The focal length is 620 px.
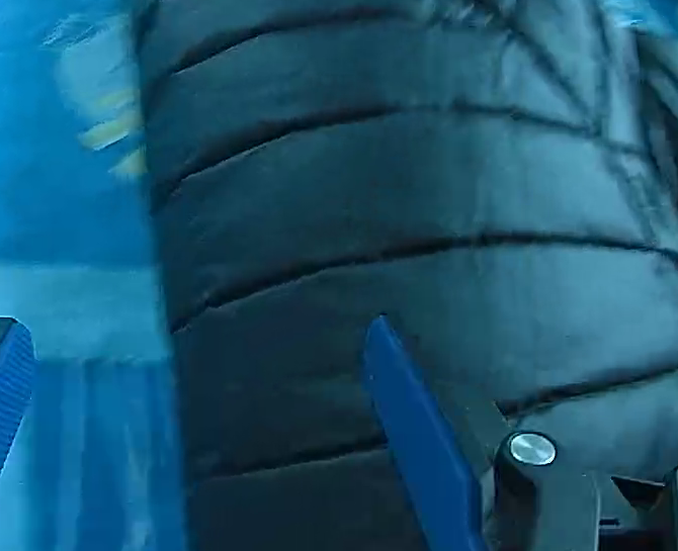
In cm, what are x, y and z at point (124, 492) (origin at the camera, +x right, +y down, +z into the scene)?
(-6.6, 7.4, 18.8)

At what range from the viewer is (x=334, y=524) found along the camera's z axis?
5.25 inches

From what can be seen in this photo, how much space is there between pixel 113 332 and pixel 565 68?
18.5 cm

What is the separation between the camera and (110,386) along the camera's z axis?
0.205 m

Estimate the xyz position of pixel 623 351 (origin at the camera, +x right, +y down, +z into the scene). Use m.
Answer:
(0.080, 0.023, 0.160)

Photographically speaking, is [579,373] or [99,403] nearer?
[579,373]

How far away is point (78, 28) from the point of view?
284mm

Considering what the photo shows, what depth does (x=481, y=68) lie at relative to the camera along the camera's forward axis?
18.0 cm

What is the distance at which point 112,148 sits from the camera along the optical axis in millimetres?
256

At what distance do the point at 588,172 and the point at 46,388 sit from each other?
0.190m

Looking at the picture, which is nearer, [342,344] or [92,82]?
[342,344]

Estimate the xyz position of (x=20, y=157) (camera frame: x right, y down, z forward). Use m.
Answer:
(-0.133, -0.048, 0.233)

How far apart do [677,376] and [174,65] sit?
0.628 feet

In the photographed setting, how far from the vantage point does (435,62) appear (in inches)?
6.99

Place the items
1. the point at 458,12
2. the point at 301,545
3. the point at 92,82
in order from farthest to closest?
the point at 92,82
the point at 458,12
the point at 301,545

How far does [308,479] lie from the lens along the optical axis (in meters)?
0.137

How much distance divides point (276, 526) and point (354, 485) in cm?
2.1

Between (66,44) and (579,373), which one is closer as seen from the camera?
(579,373)

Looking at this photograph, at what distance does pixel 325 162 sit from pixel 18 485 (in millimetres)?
140

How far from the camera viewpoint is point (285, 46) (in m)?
0.183

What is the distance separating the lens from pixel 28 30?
26.9 centimetres

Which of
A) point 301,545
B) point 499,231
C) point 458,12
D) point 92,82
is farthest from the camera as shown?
point 92,82

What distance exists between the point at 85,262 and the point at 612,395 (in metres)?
0.189
